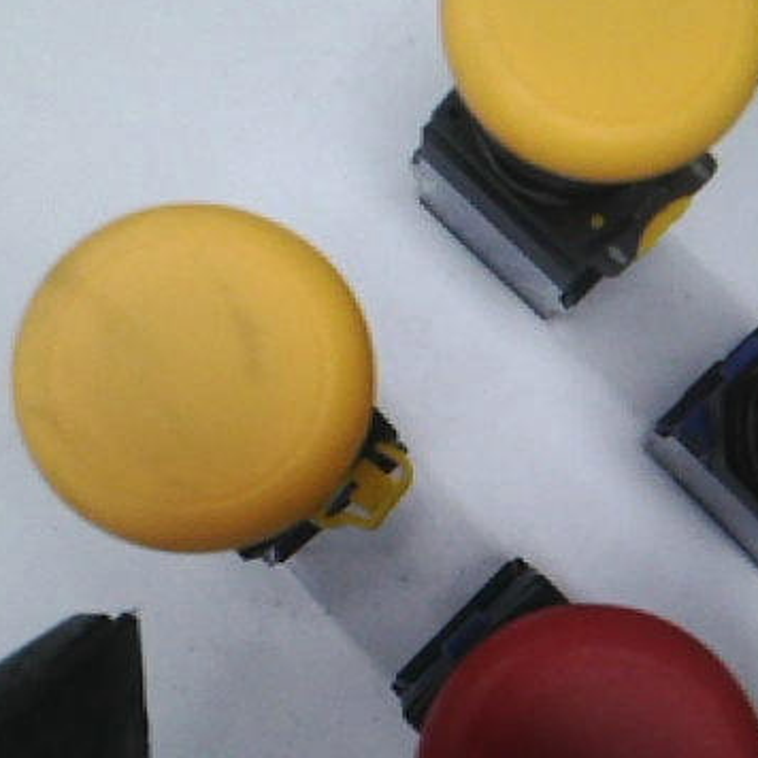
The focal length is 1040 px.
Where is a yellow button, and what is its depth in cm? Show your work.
Position in the image: (194, 358)
Endpoints: (15, 377), (373, 377)
Size in the image = 373 - 15 = 358 px
Real size ≈ 3.7 cm
Depth = focal length · real size / size in the image = 1040 · 3.7 / 358 = 10.7 cm
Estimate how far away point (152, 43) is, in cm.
19.0
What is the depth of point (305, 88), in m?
0.191
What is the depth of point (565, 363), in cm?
19.0
